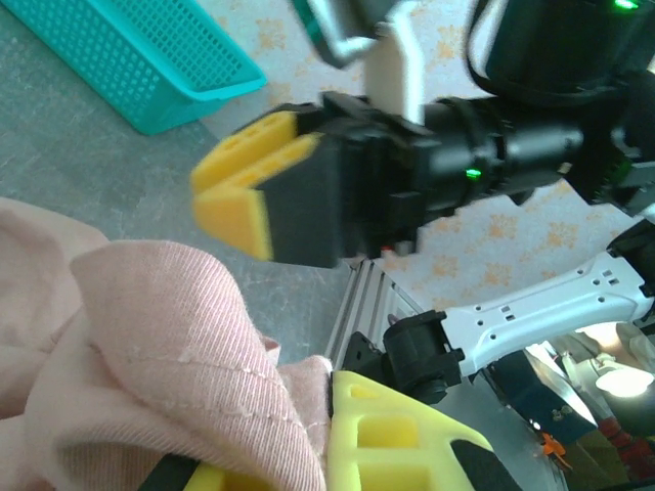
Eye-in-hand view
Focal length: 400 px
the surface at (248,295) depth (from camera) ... 480 mm
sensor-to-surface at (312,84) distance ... 660 mm
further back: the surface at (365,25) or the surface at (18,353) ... the surface at (18,353)
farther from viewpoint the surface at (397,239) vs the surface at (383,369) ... the surface at (383,369)
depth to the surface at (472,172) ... 198 mm
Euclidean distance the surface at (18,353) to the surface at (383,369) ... 347 mm
